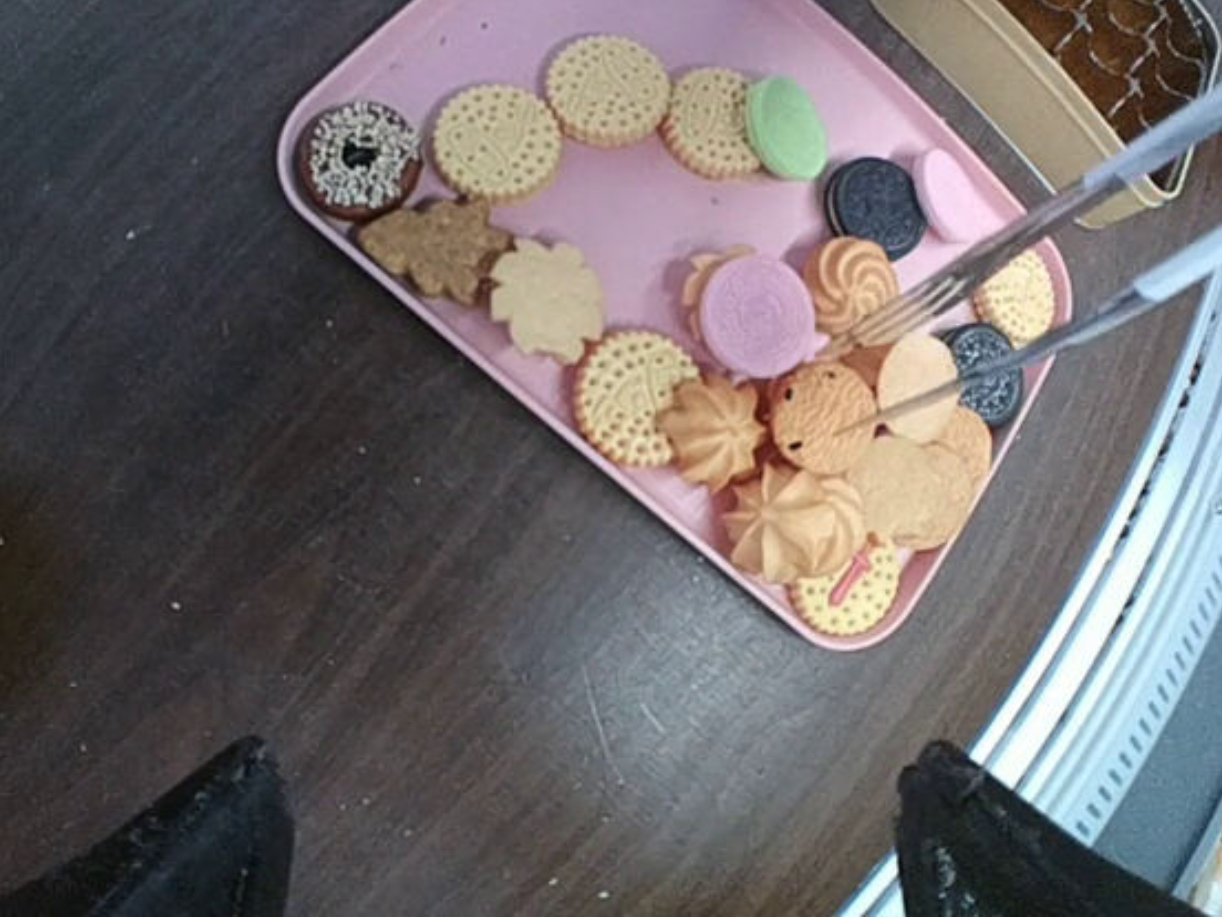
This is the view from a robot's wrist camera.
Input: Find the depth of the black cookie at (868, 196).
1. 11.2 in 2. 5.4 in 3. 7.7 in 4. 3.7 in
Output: 1.
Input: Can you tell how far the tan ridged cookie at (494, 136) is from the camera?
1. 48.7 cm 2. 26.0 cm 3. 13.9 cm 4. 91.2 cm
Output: 2.
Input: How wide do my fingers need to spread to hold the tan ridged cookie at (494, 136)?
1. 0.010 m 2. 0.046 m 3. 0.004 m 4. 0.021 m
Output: 2.
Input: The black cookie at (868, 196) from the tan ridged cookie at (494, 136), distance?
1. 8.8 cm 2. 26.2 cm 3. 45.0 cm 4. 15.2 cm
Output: 4.
